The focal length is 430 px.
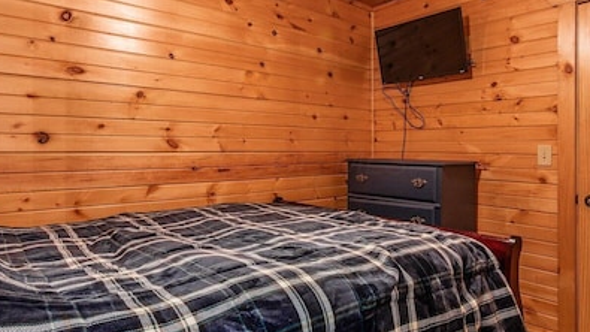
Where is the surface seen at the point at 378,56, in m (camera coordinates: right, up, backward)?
(0.66, 0.86, -3.32)

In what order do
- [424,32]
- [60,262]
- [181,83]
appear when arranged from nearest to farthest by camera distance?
[60,262] < [181,83] < [424,32]

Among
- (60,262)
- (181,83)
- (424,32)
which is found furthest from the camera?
(424,32)

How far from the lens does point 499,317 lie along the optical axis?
1402 mm

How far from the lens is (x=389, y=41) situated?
3200 mm

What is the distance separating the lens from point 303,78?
3.08m

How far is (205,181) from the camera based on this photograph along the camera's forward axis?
2.60 meters

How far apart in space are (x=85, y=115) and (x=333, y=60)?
180cm

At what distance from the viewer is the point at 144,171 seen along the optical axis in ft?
7.79

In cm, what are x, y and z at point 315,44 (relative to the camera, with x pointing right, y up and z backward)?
(16, 89, -314)

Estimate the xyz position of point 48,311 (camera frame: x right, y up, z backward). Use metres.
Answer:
(-0.46, -0.27, -0.83)

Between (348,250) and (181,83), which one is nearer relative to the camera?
(348,250)

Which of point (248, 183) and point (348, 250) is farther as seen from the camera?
point (248, 183)

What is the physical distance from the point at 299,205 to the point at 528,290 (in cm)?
153

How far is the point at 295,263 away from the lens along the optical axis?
1180 mm

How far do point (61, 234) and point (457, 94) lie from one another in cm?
250

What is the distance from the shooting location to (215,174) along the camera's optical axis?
2.64m

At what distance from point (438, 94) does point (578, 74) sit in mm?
903

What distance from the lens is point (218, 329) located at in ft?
2.94

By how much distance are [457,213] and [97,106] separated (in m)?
2.12

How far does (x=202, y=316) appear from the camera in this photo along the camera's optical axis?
903mm

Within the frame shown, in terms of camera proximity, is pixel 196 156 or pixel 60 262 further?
pixel 196 156

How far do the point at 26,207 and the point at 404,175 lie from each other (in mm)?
2007
